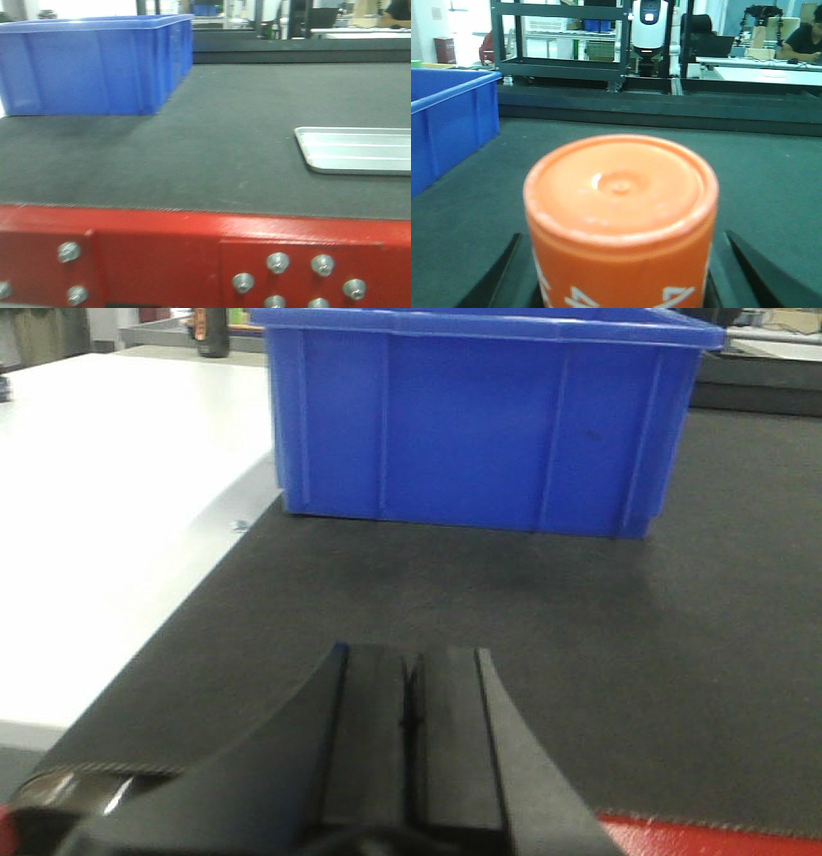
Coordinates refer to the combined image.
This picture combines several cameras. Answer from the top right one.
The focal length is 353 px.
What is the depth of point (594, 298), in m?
0.08
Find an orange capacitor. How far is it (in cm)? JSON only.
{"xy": [619, 236], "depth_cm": 7.2}
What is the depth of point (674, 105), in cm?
110.4
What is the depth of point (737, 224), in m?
0.63
